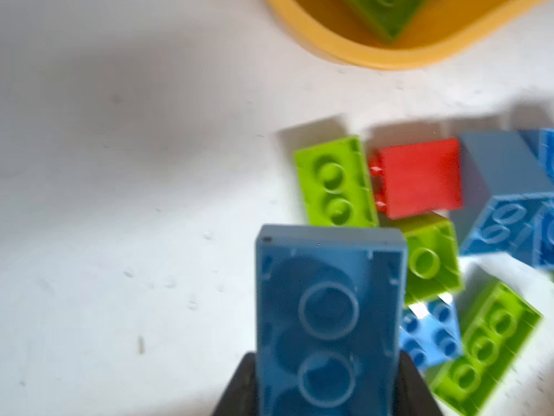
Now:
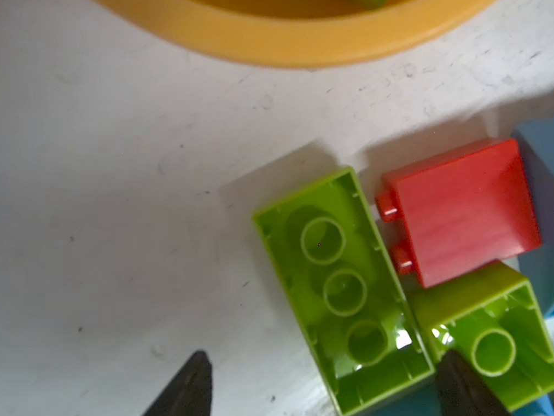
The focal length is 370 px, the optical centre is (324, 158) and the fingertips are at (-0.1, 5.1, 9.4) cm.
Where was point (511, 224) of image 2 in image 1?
[445, 189]
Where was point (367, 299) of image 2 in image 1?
[353, 219]
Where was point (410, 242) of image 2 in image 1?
[386, 190]
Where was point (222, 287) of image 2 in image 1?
[258, 199]
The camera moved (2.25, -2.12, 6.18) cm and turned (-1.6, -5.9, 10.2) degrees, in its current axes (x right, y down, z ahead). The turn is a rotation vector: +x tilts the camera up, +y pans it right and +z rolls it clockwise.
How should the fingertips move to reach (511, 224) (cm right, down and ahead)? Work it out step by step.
In image 1: (445, 189)
Lens distortion: small
With the camera's turn undone = (445, 189) rotated by (1.6, 5.9, -10.2) degrees = (491, 153)
Parallax in y = 153 − 224 = -71 px
Pixels from centre = 153 − 158 = -5 px
Depth = (focal length × move down − pixels from centre × move ahead) ÷ parallax = (370 × (-2.12) − (-5) × 6.18) ÷ (-71) = (-784.4 − (-30.9)) ÷ (-71) = -753.5 ÷ (-71) = 10.6 cm
Right of the camera = (x − centre x) × depth ÷ focal length = (511 − 324) × 10.6 ÷ 370 = 5.4 cm
Down from the camera = (y − centre y) × depth ÷ focal length = (224 − 158) × 10.6 ÷ 370 = 1.9 cm
Offset = (right, down, depth) − fingertips = (5.4, 1.9, 10.6) − (-0.1, 5.1, 9.4) = (5.5, -3.2, 1.2) cm
Is that point where the fingertips would close? no
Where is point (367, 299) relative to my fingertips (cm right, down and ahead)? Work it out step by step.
In image 1: (353, 219)
Lens distortion: small
With the camera's turn undone = (353, 219) rotated by (1.6, 5.9, -10.2) degrees = (401, 200)
Parallax in y = 200 − 299 = -99 px
Pixels from centre = 200 − 158 = 42 px
Depth = (focal length × move down − pixels from centre × move ahead) ÷ parallax = (370 × (-2.12) − 42 × 6.18) ÷ (-99) = (-784.4 − 259.56) ÷ (-99) = -1043.96 ÷ (-99) = 10.5 cm
Right of the camera ≈ 1.2 cm
Down from the camera ≈ 3.8 cm
Offset = (right, down, depth) − fingertips = (1.2, 3.8, 10.5) − (-0.1, 5.1, 9.4) = (1.3, -1.3, 1.1) cm
Is that point where the fingertips would close? no
